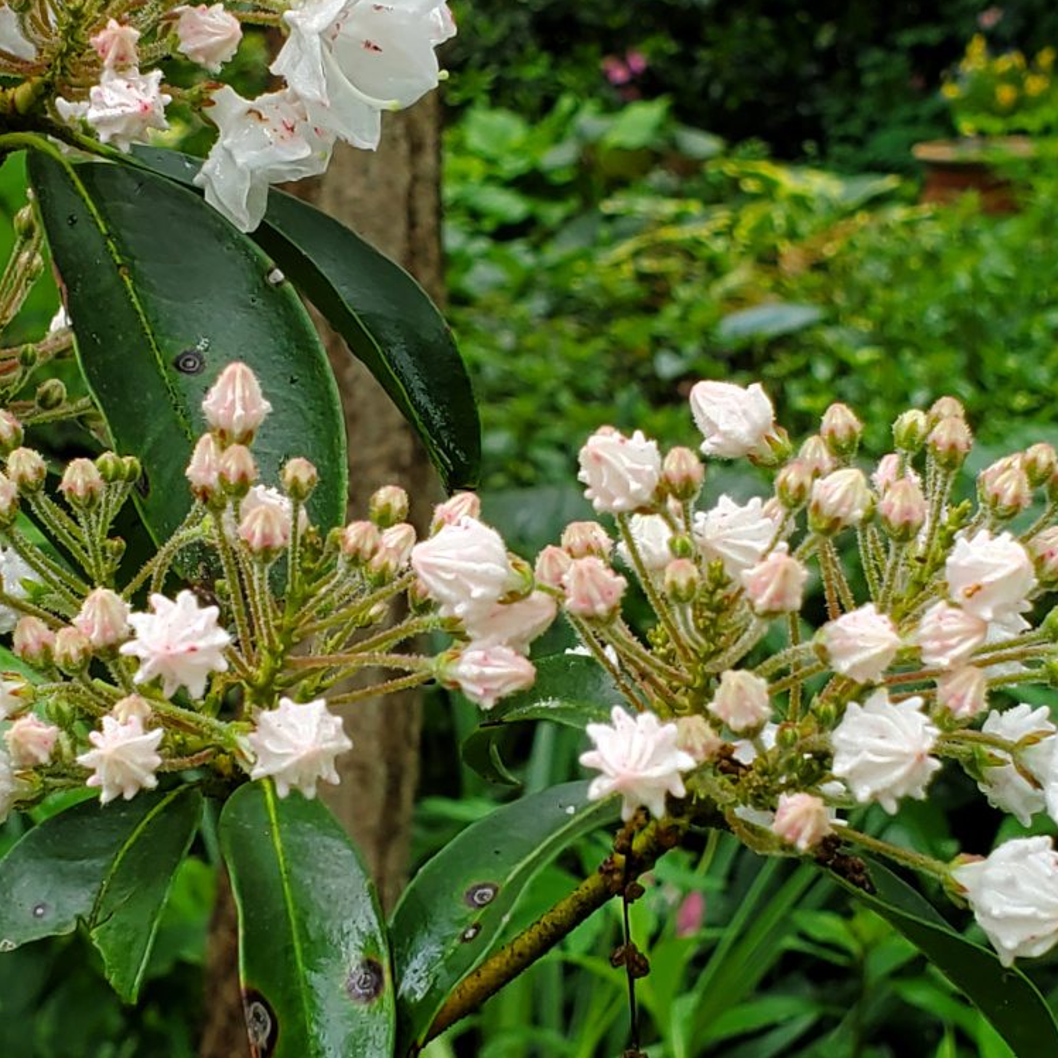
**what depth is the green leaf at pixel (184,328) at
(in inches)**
16 inches from the camera.

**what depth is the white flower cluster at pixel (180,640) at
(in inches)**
13 inches from the camera.

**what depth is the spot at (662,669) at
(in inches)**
14 inches from the camera.

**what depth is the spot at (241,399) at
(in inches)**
14 inches from the camera.

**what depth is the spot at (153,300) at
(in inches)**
16 inches from the camera.

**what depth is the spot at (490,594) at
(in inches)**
14 inches from the camera.

